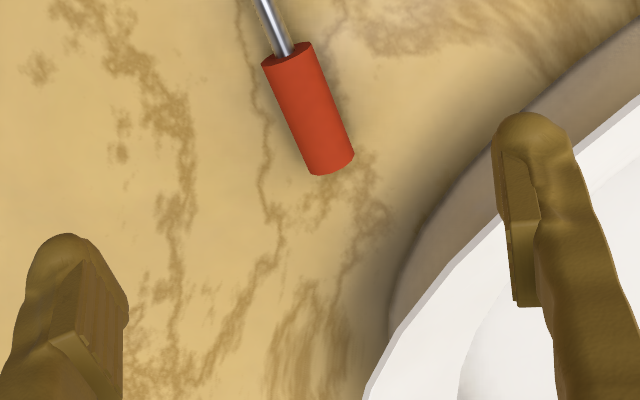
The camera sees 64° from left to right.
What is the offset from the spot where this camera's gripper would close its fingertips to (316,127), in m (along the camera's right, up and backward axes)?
(0.004, 0.040, -0.110)

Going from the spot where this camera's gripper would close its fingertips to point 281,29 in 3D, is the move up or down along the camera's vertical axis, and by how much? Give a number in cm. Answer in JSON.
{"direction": "up", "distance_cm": 8.1}

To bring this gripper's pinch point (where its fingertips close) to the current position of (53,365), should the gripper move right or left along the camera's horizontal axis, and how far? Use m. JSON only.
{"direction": "left", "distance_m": 0.045}

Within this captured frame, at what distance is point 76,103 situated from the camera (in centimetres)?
26.0

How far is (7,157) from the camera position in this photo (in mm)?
272

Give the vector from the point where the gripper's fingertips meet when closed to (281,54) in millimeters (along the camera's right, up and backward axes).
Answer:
(-12, 72, -100)

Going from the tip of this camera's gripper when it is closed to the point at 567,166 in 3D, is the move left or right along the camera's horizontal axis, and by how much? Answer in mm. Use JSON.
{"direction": "right", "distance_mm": 57}

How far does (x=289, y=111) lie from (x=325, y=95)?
1.9cm

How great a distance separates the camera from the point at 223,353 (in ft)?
1.153

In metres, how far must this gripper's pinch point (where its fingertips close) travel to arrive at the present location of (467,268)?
0.115

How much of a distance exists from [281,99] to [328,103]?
0.88 inches

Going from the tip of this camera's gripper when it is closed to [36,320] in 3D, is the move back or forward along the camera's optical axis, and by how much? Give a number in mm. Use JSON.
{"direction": "back", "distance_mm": 26}

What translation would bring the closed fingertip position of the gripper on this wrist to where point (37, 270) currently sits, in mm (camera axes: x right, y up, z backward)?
(-61, -12, 13)

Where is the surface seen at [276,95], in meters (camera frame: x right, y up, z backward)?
(-0.020, 0.049, -0.243)

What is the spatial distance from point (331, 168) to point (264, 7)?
0.081m

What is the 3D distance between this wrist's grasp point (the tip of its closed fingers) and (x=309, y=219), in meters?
0.166

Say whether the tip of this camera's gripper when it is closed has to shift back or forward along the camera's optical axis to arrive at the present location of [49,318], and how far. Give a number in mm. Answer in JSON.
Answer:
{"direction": "back", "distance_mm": 28}

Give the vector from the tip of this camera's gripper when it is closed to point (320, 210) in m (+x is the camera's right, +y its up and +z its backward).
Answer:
(0.006, -0.001, -0.163)

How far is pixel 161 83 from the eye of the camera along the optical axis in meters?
0.257

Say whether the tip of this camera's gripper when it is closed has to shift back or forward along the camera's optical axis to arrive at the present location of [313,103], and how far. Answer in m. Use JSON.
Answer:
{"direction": "forward", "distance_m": 0.105}
